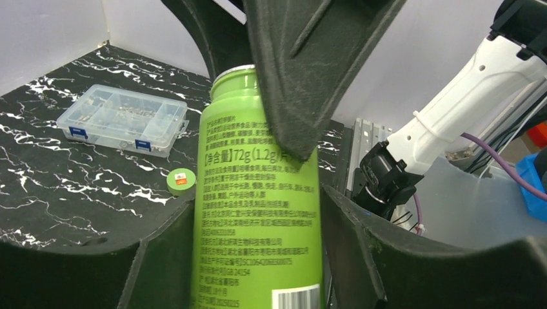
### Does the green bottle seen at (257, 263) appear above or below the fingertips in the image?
below

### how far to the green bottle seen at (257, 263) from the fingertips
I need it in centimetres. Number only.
6.3

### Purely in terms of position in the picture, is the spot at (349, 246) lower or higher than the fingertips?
lower

